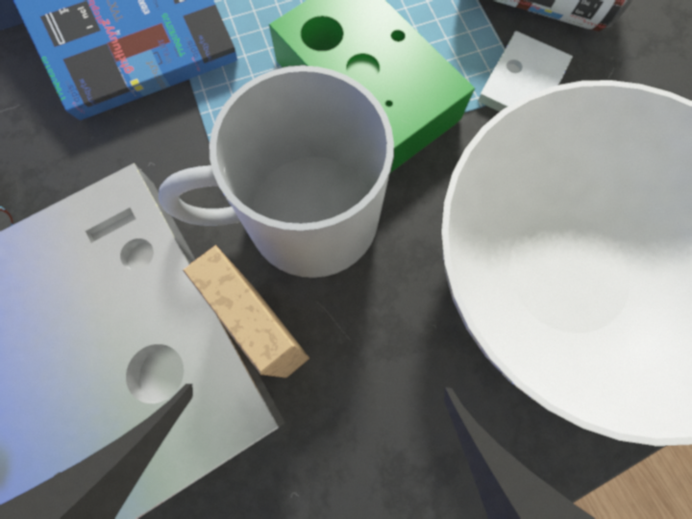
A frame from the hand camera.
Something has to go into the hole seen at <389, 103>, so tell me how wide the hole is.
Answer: 5 mm
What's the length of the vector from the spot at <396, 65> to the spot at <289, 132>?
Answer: 83 mm
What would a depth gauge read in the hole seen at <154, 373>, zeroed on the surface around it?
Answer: 17 mm
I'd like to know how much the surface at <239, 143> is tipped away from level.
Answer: 90 degrees
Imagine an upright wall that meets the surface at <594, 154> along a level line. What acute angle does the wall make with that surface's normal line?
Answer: 47 degrees
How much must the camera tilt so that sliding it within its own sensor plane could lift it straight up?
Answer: 74 degrees
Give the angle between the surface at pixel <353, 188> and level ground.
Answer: 0 degrees
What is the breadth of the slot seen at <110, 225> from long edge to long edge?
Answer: 9 mm
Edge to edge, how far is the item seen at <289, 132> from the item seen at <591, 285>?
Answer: 31 mm
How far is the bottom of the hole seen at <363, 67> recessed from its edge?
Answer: 4 mm
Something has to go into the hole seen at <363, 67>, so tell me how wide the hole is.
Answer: 22 mm
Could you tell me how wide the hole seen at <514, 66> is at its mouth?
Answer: 12 mm
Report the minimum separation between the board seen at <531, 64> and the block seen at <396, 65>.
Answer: 19 mm
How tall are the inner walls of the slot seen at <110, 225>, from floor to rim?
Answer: 7 mm
